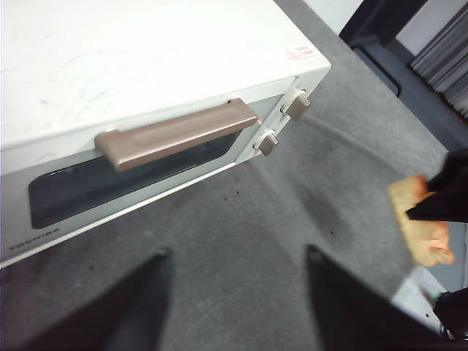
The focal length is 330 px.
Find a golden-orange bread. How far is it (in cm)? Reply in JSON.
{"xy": [426, 237], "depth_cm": 35.4}
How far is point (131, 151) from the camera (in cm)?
22.1
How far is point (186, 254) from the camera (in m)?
0.401
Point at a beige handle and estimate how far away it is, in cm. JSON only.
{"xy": [129, 149], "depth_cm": 22.2}
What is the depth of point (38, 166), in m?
0.213
